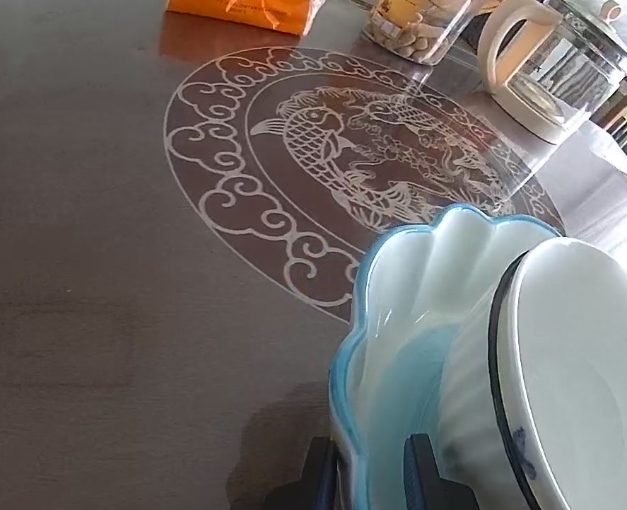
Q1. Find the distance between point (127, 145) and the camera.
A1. 243 mm

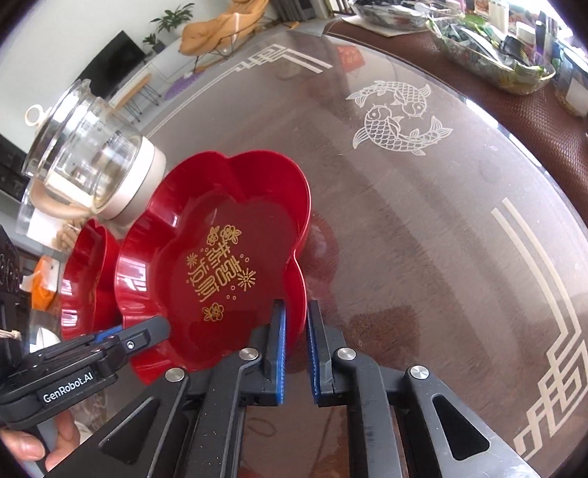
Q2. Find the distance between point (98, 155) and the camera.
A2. 214 mm

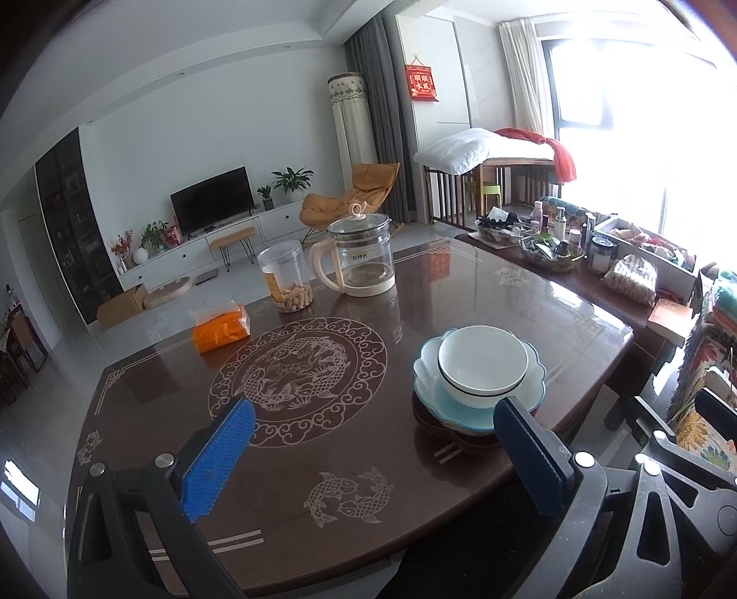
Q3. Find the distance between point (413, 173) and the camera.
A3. 2515 mm

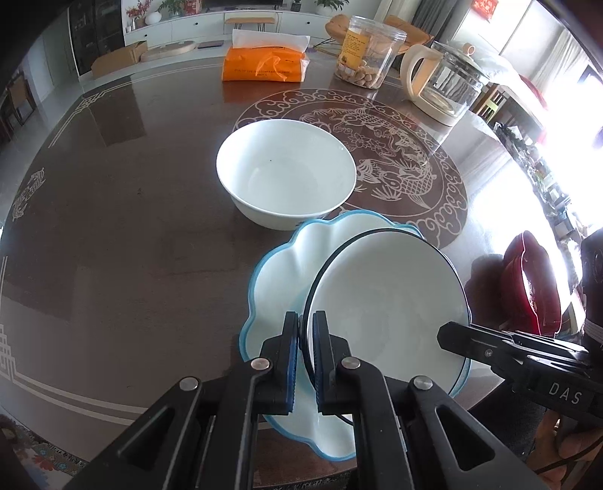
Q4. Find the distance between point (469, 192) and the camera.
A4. 310 mm

